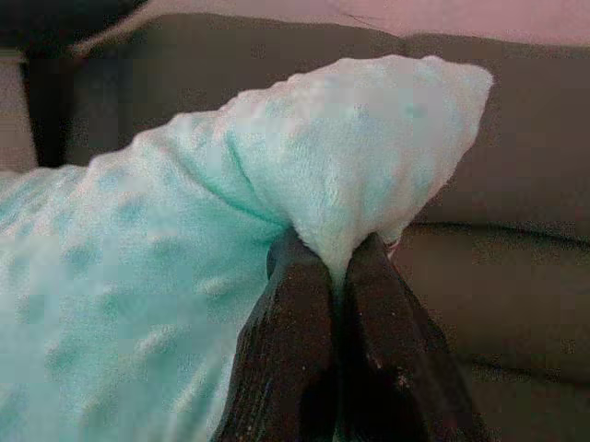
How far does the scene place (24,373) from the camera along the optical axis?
0.094 m

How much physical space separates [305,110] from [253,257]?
4.3cm

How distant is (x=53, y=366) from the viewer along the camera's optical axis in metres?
0.093

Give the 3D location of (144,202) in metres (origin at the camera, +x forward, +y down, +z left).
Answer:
(0.109, -0.005, 0.044)

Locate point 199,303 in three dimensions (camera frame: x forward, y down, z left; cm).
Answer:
(10.1, 2.3, 2.6)

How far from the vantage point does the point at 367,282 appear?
0.070 m

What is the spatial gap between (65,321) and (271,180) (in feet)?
0.216

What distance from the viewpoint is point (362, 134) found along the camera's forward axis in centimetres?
9.3

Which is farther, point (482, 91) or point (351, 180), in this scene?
point (482, 91)

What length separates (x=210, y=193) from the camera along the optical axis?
10.5 cm

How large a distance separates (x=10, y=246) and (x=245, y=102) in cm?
8.8

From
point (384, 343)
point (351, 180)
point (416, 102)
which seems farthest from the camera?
point (416, 102)

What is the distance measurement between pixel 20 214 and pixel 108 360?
78mm

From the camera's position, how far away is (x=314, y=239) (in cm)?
8.1

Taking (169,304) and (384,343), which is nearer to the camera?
(384,343)

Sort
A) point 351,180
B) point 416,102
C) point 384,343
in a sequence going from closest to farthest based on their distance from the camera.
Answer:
point 384,343 → point 351,180 → point 416,102

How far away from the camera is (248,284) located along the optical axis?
105mm

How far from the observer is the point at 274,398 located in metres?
0.053

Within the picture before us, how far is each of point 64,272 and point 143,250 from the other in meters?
0.024

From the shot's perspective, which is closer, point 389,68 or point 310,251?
point 310,251

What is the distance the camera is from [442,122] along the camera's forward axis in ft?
0.381

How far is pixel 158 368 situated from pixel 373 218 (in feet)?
0.213

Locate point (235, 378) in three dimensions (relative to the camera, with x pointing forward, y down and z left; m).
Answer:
(0.062, 0.027, 0.010)
